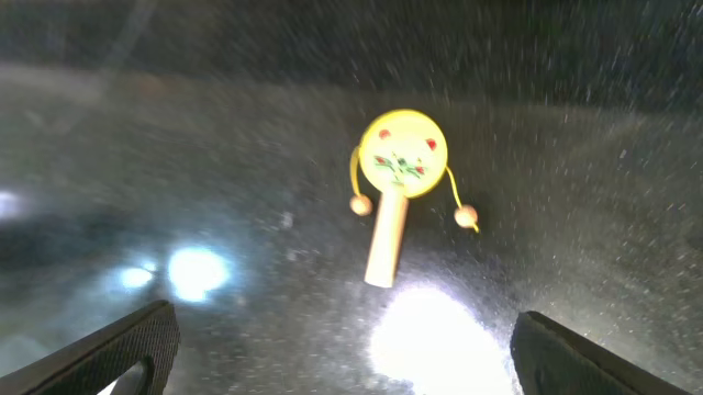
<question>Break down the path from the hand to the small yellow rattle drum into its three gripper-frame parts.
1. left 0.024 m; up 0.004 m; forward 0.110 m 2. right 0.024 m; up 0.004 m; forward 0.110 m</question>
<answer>2</answer>
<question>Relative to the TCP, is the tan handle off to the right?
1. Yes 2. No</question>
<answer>1</answer>
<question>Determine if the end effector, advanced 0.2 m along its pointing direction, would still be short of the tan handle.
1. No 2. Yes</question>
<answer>1</answer>
